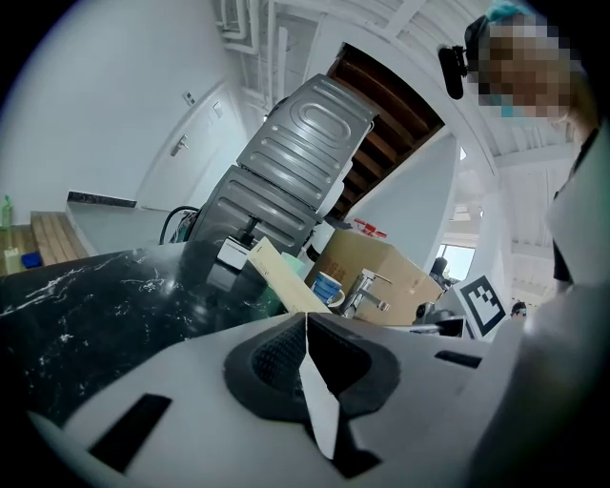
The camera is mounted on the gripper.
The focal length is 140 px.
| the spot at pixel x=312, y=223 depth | 0.69 metres |
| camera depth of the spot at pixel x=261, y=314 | 0.22 metres |
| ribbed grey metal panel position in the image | x=295, y=152 |
